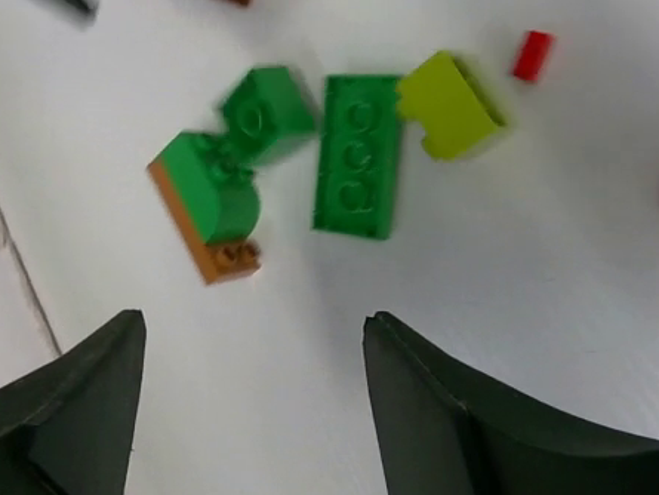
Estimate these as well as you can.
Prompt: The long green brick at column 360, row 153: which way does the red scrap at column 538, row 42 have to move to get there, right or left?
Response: left

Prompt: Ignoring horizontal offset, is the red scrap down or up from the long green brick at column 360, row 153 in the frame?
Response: up

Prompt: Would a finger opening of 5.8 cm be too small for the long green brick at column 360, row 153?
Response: no

